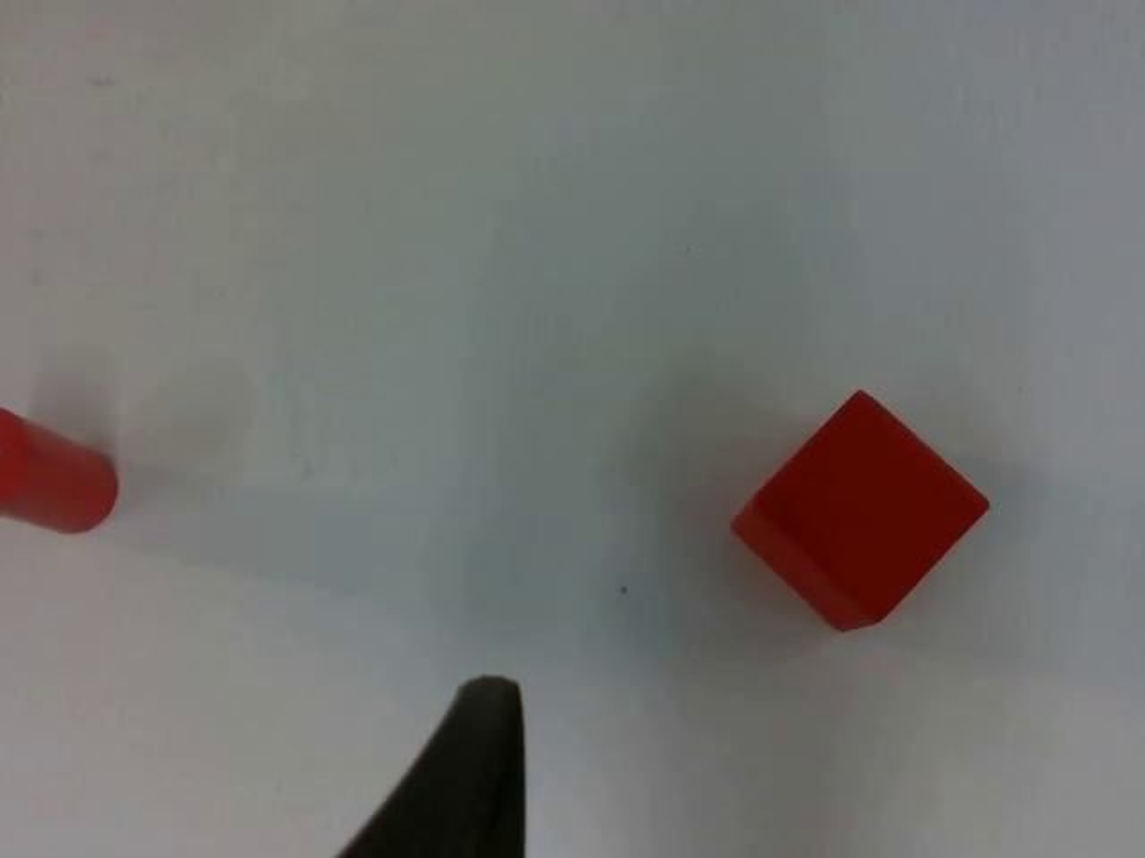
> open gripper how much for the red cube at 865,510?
6.1 cm
